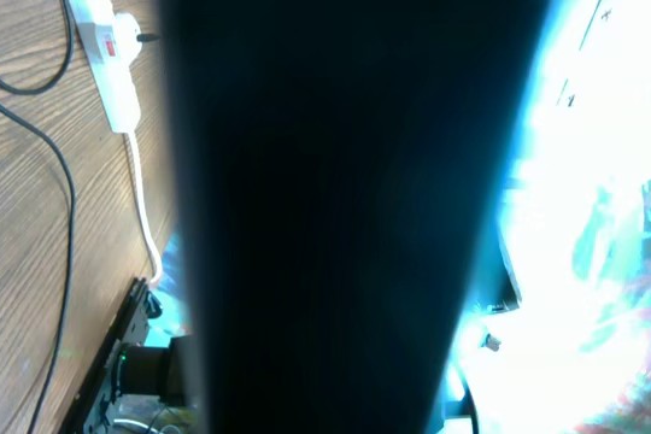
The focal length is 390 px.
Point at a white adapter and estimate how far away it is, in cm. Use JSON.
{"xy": [110, 30], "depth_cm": 45.2}
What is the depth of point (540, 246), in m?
1.051
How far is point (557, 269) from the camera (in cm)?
109.6
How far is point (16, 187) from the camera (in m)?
0.363
